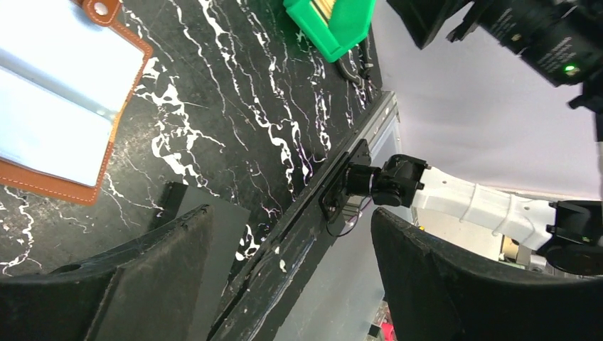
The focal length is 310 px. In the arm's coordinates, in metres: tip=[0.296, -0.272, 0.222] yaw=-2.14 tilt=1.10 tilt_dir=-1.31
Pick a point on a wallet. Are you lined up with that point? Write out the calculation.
Wallet: pixel (21, 177)
Going straight down, the gripper lands at: (107, 170)
Gap right in the image ≈ -0.065 m
Gap up in the image ≈ 0.006 m (as if seen from straight overhead; perspective puts the point's pixel below the landing spot)
Image right, in the arm's axes = (cos(yaw), sin(yaw)) = (cos(-2.14), sin(-2.14)) = (-0.539, -0.842)
Image up, in the arm's axes = (-sin(yaw), cos(yaw)) = (0.842, -0.539)
Move = gap right * image right + gap up * image up = -0.065 * (-0.539, -0.842) + 0.006 * (0.842, -0.539) = (0.040, 0.051) m
Goal = tip + move = (0.296, -0.272) + (0.040, 0.051) = (0.336, -0.221) m
Distance to move = sqrt(0.040^2 + 0.051^2) = 0.065 m
Lined up (within 0.02 m)? 0.065 >= 0.02, so no
